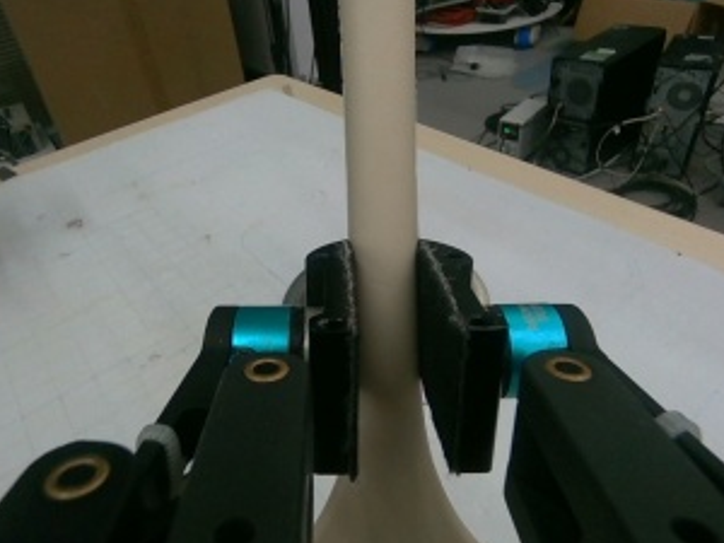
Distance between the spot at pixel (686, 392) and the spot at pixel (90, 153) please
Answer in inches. 26.5
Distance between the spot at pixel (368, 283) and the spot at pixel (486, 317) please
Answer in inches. 1.2
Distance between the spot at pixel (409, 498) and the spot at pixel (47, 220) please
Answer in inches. 21.8
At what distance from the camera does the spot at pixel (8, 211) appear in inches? 21.7
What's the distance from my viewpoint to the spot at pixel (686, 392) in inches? 11.8
